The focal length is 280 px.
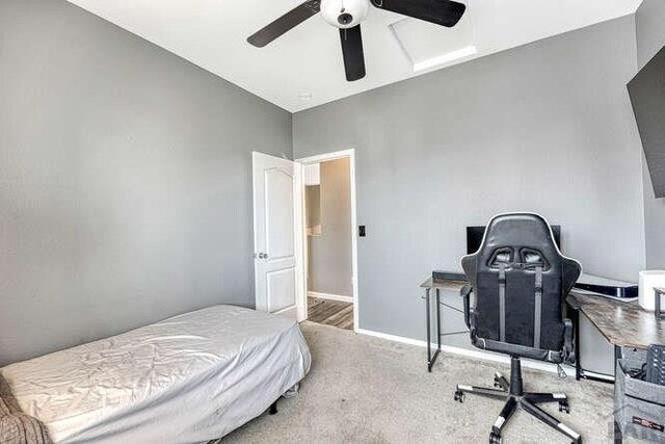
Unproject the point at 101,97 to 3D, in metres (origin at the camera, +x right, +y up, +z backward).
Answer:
(-1.58, 0.85, -1.92)

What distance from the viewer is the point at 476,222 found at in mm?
2539

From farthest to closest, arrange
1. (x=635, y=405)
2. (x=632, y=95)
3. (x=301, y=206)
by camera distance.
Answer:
(x=301, y=206) → (x=632, y=95) → (x=635, y=405)

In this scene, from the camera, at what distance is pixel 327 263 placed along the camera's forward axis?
4.74 meters

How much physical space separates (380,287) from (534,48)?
2533mm

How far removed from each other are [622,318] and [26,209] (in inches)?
128

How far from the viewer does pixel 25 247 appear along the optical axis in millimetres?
1587

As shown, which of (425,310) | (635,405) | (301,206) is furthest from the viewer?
(301,206)

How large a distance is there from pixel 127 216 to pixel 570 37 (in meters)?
3.62

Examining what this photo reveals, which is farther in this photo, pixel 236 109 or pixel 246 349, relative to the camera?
pixel 236 109

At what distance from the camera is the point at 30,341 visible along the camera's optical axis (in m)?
1.60

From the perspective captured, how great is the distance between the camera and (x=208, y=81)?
2.64 meters

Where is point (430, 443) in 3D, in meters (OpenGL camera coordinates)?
(0.55, -1.25, -1.58)

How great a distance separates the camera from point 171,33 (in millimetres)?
2137

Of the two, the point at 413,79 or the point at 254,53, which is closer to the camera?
the point at 254,53

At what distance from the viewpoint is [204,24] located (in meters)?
2.04

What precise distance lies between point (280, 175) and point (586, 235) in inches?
114

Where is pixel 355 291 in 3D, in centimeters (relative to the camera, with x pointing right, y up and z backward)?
(27, -80, -321)

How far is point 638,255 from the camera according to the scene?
1984mm

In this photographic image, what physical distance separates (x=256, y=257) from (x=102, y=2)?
2.28 metres

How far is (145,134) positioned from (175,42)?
79cm

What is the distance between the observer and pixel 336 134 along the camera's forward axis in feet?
10.9

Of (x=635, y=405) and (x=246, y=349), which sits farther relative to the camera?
(x=246, y=349)
